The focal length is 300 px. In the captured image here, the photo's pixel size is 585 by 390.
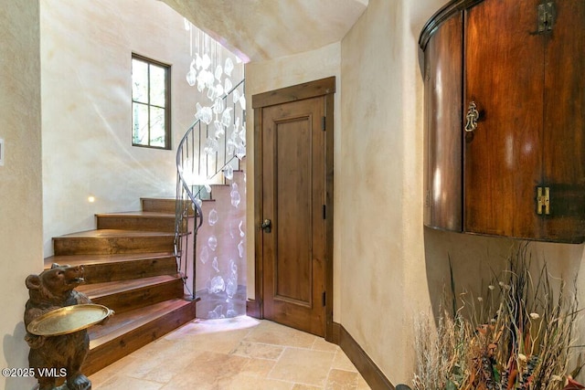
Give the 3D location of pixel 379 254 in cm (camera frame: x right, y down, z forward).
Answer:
(55, 37, 186)

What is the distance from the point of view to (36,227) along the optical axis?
1477mm

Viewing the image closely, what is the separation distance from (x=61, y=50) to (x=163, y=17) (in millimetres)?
1805

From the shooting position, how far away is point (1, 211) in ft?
4.18

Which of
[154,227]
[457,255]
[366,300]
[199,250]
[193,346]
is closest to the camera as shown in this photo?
[457,255]

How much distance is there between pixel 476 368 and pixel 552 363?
0.27 meters

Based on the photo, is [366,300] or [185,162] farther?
[185,162]

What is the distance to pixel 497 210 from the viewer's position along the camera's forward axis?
44.1 inches

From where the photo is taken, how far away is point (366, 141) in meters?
2.06

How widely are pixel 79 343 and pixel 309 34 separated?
2.57 metres

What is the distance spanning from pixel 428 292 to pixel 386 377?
61cm

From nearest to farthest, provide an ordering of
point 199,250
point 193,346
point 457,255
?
1. point 457,255
2. point 193,346
3. point 199,250

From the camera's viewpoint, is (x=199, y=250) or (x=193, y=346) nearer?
(x=193, y=346)

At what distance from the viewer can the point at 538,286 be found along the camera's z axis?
4.34 feet

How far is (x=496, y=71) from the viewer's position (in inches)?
44.0

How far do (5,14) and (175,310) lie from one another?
2.42 metres

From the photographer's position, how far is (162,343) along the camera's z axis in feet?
8.26

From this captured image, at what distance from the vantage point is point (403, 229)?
1.59 m

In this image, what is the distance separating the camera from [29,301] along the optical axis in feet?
4.62

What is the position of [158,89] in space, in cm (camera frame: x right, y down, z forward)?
(-220, -173, 489)

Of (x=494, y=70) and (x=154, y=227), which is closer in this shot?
(x=494, y=70)

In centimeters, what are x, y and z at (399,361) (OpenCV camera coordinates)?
(59, 91, 163)

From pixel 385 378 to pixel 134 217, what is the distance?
10.9 feet
